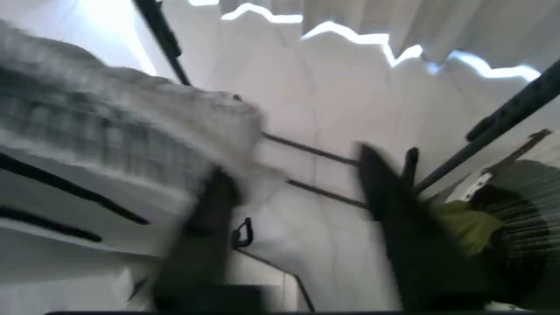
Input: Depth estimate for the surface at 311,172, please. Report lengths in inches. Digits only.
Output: 40.9
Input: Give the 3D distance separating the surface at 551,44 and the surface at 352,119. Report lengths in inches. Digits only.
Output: 28.8
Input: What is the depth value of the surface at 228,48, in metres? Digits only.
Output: 1.292
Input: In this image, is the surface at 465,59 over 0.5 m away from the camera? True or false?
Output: True.
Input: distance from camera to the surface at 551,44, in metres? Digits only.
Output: 0.988
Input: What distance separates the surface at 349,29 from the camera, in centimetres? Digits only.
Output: 124.8
